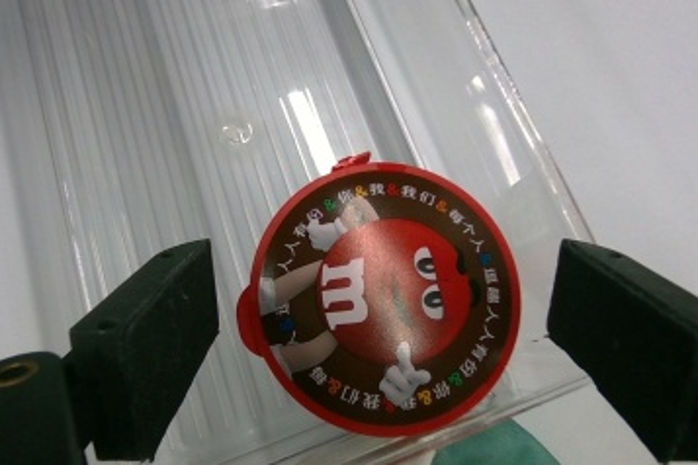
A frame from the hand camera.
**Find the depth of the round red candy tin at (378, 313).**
approximately 9.5 cm

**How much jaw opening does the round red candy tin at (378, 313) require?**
approximately 6.3 cm

